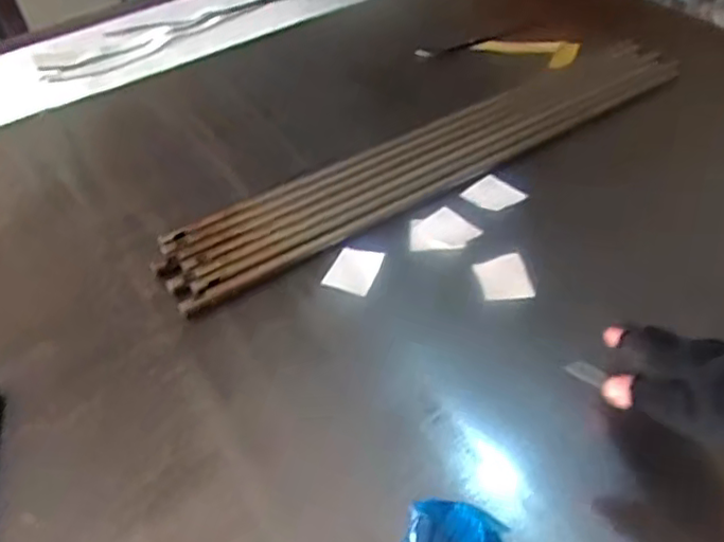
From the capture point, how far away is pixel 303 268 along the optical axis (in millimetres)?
707

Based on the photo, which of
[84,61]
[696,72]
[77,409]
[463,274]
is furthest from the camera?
[84,61]

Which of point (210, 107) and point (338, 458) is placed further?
point (210, 107)

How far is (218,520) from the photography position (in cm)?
53.1

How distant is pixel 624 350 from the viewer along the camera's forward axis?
0.524 m

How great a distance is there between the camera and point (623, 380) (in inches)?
18.80

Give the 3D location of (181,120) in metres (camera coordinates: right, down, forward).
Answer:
(-0.238, -0.200, 0.892)

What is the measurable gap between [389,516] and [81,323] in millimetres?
360

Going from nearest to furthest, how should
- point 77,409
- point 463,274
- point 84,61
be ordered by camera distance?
point 77,409 → point 463,274 → point 84,61

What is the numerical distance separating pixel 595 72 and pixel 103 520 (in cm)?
77.1

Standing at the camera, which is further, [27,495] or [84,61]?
[84,61]

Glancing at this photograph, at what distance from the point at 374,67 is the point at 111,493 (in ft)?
2.246

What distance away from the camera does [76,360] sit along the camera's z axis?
646 mm

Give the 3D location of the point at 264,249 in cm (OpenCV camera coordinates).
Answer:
(-10.4, -2.3, 71.9)

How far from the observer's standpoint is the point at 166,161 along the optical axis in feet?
2.783

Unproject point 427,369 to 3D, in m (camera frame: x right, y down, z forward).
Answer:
(0.059, 0.089, 0.611)

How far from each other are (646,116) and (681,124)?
0.061 metres

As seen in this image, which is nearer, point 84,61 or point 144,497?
point 144,497

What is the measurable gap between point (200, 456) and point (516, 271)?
34.4cm

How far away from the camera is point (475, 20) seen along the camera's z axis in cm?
110.3

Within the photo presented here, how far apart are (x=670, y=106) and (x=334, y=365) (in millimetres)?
544

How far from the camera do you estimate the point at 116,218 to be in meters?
0.788

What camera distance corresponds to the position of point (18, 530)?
531mm
